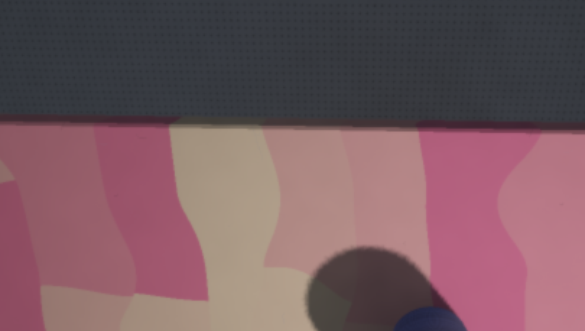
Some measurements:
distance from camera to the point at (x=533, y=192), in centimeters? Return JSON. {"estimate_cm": 30}
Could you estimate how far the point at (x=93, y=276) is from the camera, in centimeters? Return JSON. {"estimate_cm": 37}
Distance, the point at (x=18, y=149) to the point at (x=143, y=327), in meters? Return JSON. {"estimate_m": 0.15}
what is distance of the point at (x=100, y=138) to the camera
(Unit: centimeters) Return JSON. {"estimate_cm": 34}
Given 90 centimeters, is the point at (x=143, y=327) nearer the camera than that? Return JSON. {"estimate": true}
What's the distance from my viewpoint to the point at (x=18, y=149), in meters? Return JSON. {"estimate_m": 0.35}
